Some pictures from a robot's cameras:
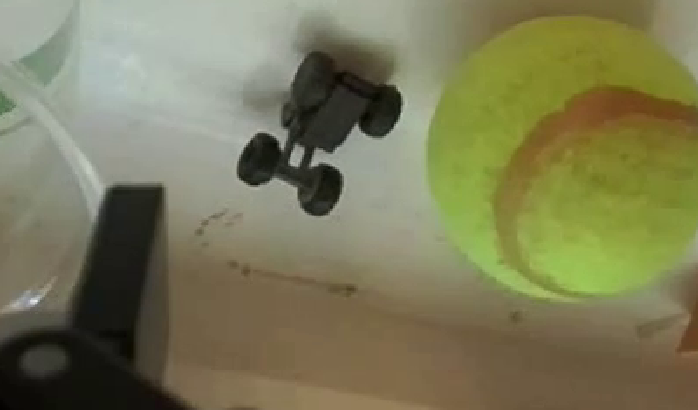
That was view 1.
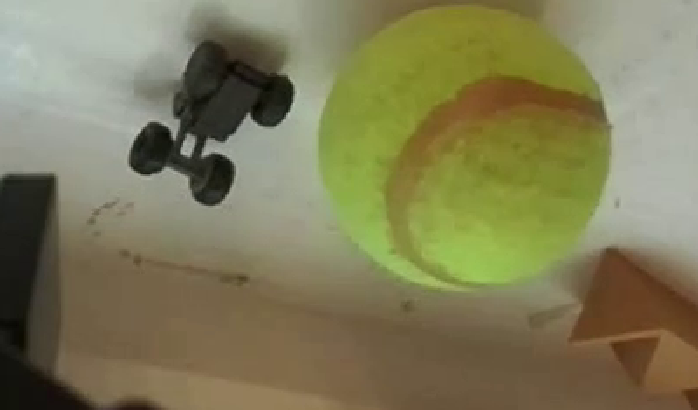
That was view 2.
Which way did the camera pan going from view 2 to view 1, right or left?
Left.
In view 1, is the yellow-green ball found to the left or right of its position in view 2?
Right.
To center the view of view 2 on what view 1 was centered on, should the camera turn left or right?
Left.
